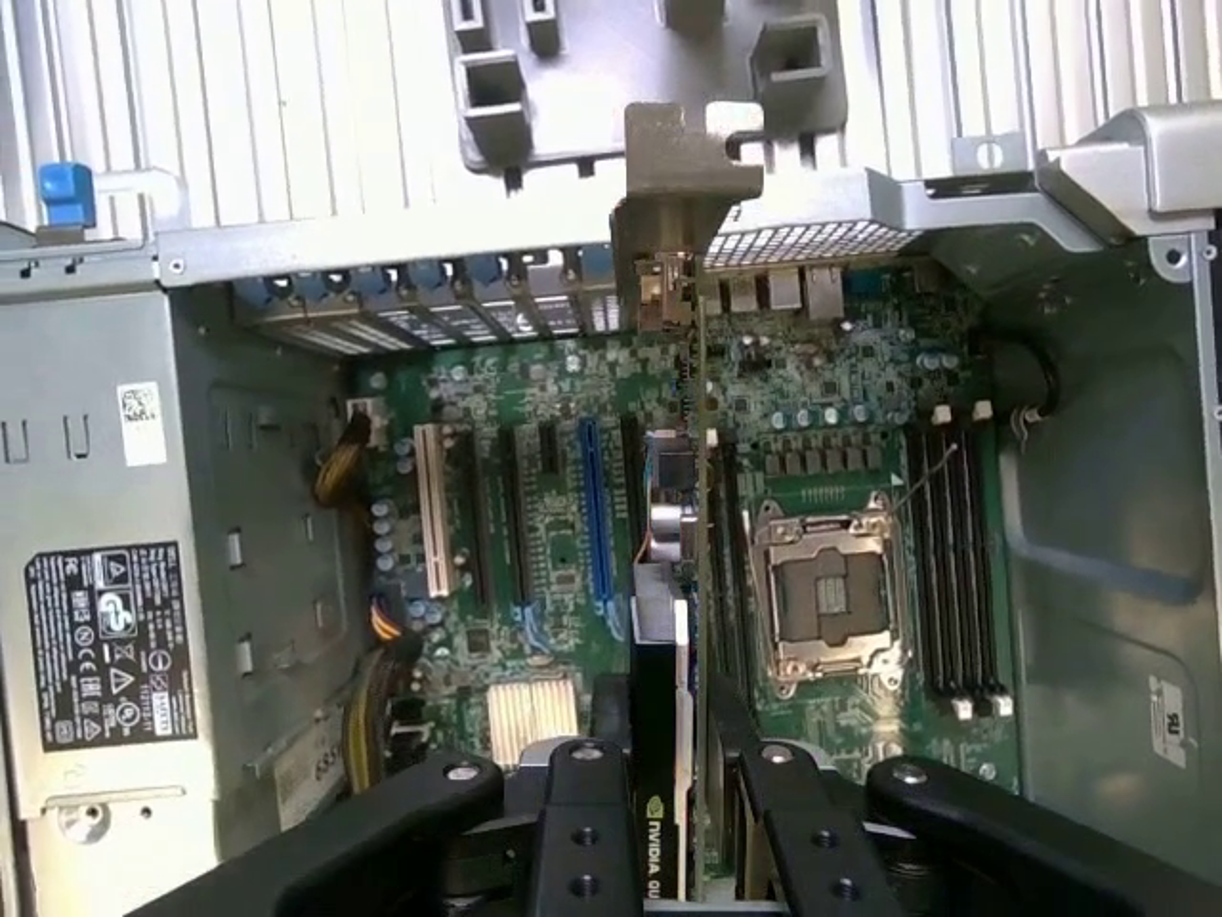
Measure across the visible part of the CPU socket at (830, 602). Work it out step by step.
Actual span ≈ 8.0 cm
Edges: (824, 516), (835, 672)
Span in pixels = √((835 - 824)² + (672 - 516)²) = 156 px
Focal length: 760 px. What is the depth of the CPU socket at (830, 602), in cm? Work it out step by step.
Distance from the camera = focal length × actual span / span in pixels = 760 × 8.0 / 156 = 39.0 cm
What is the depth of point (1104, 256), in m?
0.256
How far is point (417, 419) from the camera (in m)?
0.381
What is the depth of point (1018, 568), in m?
0.377
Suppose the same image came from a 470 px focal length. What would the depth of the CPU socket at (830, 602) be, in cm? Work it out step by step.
Distance from the camera = focal length × actual span / span in pixels = 470 × 8.0 / 156 = 24.1 cm
